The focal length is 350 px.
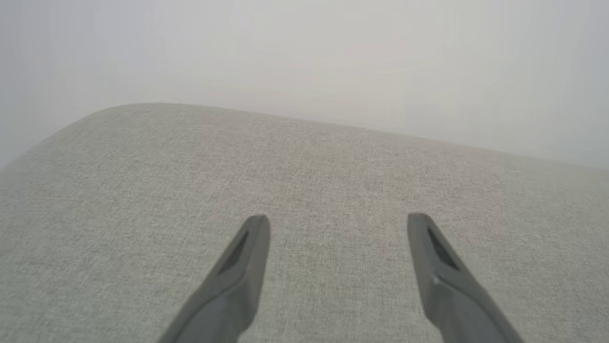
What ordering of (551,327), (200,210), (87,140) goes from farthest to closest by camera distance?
(87,140) > (200,210) > (551,327)

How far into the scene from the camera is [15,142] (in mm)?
737

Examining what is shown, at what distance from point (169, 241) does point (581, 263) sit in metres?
0.289

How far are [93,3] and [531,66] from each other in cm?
69.6

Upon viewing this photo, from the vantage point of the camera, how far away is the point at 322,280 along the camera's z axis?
0.213 metres

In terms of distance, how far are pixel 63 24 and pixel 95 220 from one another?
49.5 cm

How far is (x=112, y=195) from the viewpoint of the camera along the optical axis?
28.0cm

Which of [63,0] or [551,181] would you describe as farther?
[63,0]

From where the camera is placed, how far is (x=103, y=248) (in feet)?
0.770

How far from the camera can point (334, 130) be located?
1.313ft

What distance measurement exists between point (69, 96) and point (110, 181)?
1.553ft

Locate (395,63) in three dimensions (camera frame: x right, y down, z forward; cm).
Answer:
(14.6, -17.4, 54.3)

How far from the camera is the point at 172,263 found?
0.223 meters

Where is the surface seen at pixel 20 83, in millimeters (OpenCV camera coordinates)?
(-507, -158, 660)

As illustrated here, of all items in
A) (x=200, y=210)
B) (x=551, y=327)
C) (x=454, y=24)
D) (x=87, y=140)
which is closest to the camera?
(x=551, y=327)

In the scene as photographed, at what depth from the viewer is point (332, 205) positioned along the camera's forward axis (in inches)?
10.70

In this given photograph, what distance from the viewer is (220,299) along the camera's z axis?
7.7 cm

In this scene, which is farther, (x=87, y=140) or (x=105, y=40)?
(x=105, y=40)

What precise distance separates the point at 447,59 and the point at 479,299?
0.536 meters

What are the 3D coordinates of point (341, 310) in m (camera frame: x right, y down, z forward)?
(0.021, 0.079, 0.198)

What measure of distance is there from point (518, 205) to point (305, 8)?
40.7cm

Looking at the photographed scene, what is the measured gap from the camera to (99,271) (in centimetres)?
21.9

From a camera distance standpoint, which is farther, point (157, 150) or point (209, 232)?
point (157, 150)
